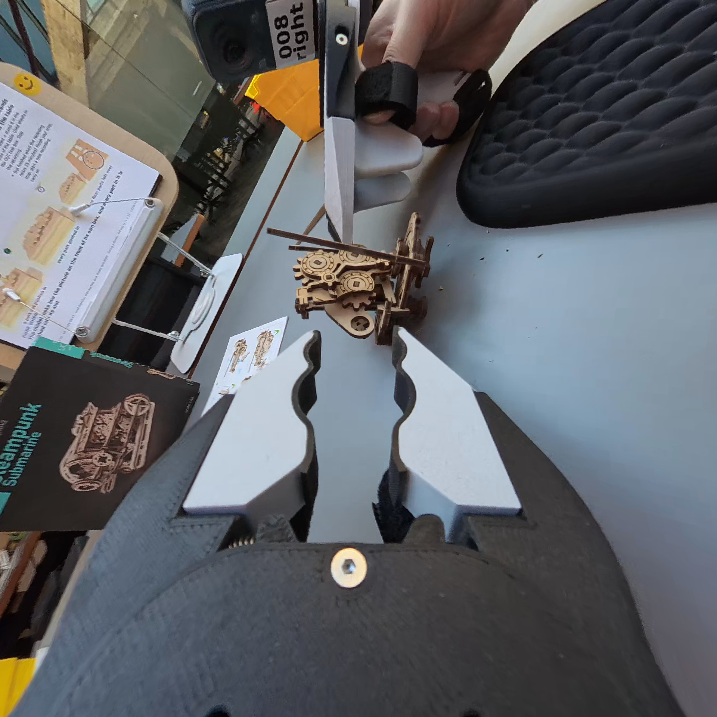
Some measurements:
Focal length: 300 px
Taking depth into account, what's the distance between the point at x=65, y=287 and the stand at x=129, y=275?
=> approximately 7.0 centimeters
camera to the stand at x=129, y=275 distance pls
=> approximately 41.4 centimeters
Find the depth of the point at x=171, y=431.
=> approximately 39.9 centimeters
Does the point at x=211, y=122 appear closer to the camera than the point at x=671, y=187 in this picture? Yes or no?
=> no
depth of the point at x=373, y=547
=> approximately 5.3 centimeters
Next: the point at x=65, y=287 or the point at x=330, y=636, which is closer to the camera?
=> the point at x=330, y=636
Not the pixel distance, the real one: how far is the point at x=171, y=431 from the point at x=221, y=542?
=> approximately 41.2 centimeters
is the camera less than 7.8 centimeters away from the point at x=221, y=542
Yes or no?
=> yes
